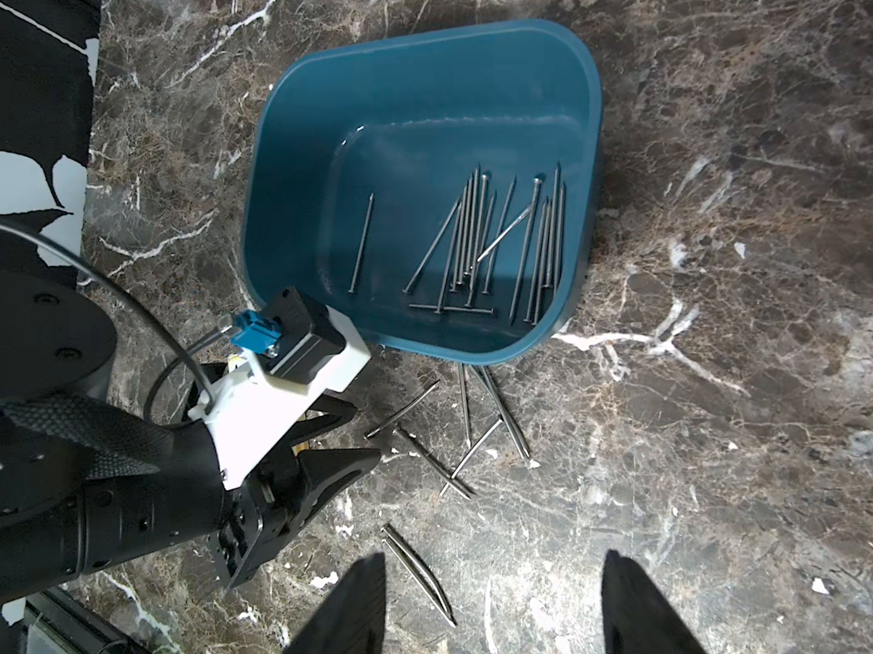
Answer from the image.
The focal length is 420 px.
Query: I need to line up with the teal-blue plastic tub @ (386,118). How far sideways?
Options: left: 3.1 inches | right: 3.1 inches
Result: left: 3.1 inches
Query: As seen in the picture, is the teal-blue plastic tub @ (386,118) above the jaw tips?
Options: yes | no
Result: yes
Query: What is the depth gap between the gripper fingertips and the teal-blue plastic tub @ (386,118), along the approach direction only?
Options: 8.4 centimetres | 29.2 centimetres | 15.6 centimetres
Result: 29.2 centimetres
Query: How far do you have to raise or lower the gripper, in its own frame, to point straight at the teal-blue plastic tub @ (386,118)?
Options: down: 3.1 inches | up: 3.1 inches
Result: up: 3.1 inches
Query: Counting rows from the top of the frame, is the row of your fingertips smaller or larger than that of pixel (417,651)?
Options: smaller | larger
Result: smaller
